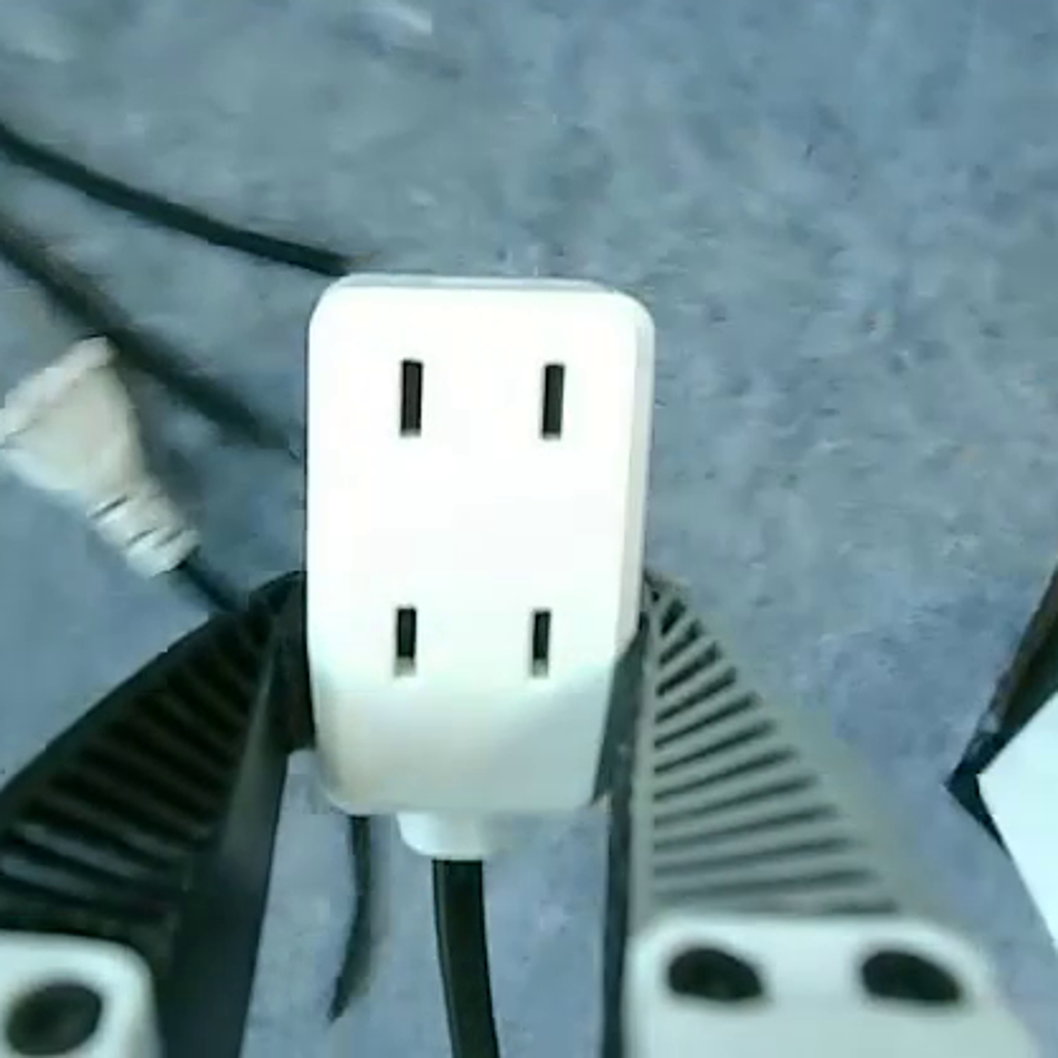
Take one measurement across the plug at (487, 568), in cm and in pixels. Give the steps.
Real size ~ 3.4 cm
Edges: (308, 565), (640, 572)
Apparent size = sqrt((640 - 308)**2 + (572 - 565)**2) = 332 px
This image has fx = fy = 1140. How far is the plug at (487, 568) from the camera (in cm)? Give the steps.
Depth = focal length * real size / apparent size = 1140 * 3.4 / 332 = 11.7 cm
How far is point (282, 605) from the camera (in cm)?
12.6
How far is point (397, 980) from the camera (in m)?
0.251
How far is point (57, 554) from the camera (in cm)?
21.6
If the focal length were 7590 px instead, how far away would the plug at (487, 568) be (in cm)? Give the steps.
Depth = focal length * real size / apparent size = 7590 * 3.4 / 332 = 77.7 cm
